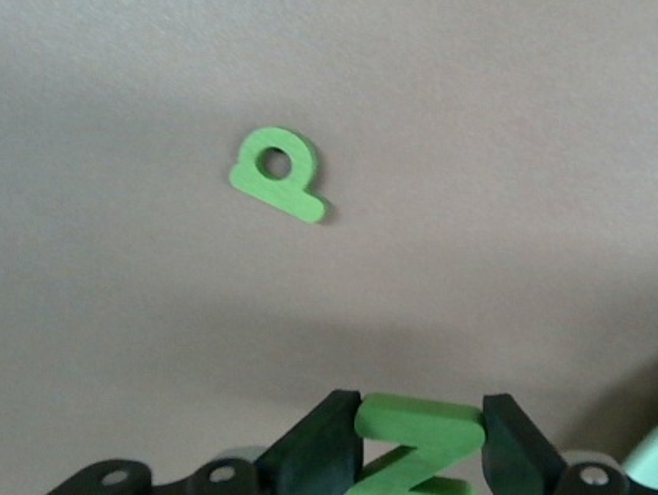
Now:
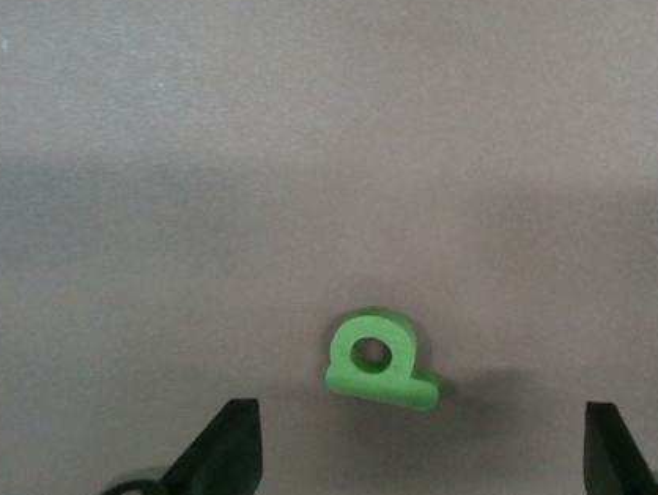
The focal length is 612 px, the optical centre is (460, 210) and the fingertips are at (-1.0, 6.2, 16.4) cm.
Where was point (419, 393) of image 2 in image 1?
[307, 206]
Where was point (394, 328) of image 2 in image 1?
[299, 145]
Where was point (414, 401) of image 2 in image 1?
[301, 211]
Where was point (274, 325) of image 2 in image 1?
[197, 120]
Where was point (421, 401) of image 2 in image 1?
[306, 212]
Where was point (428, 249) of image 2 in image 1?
[346, 89]
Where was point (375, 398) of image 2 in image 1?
[268, 200]
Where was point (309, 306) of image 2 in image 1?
[232, 113]
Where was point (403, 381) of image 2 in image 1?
[295, 192]
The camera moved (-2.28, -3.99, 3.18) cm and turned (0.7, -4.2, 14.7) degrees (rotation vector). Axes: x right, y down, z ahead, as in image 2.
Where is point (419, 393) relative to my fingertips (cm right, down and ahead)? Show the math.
In image 1: (307, 206)
Lens distortion: small
Corrected for the turn = (307, 206) rotated by (-0.7, 4.2, -14.7) degrees = (358, 246)
Parallax in y = 246 − 393 = -147 px
Pixels from centre = 246 − 210 = 36 px
Depth = (focal length × move down − pixels from centre × move ahead) ÷ parallax = (612 × (-3.99) − 36 × 3.18) ÷ (-147) = (-2441.88 − 114.48) ÷ (-147) = -2556.36 ÷ (-147) = 17.4 cm
Right of the camera = (x − centre x) × depth ÷ focal length = (419 − 460) × 17.4 ÷ 612 = -1.2 cm
Down from the camera = (y − centre y) × depth ÷ focal length = (393 − 210) × 17.4 ÷ 612 = 5.2 cm
Offset = (right, down, depth) − fingertips = (-1.2, 5.2, 17.4) − (-1.0, 6.2, 16.4) = (-0.2, -1.0, 1.0) cm
Would the fingertips close on that exact spot? maybe
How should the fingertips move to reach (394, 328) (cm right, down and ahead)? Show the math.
In image 1: (299, 145)
Lens distortion: small
Corrected for the turn = (299, 145) rotated by (-0.7, 4.2, -14.7) degrees = (336, 190)
Parallax in y = 190 − 328 = -138 px
Pixels from centre = 190 − 210 = -20 px
Depth = (focal length × move down − pixels from centre × move ahead) ÷ parallax = (612 × (-3.99) − (-20) × 3.18) ÷ (-138) = (-2441.88 − (-63.6)) ÷ (-138) = -2378.28 ÷ (-138) = 17.2 cm
Right of the camera = (x − centre x) × depth ÷ focal length = (394 − 460) × 17.2 ÷ 612 = -1.9 cm
Down from the camera = (y − centre y) × depth ÷ focal length = (328 − 210) × 17.2 ÷ 612 = 3.3 cm
Offset = (right, down, depth) − fingertips = (-1.9, 3.3, 17.2) − (-1.0, 6.2, 16.4) = (-0.9, -2.9, 0.8) cm
Would the fingertips close on that exact spot? no
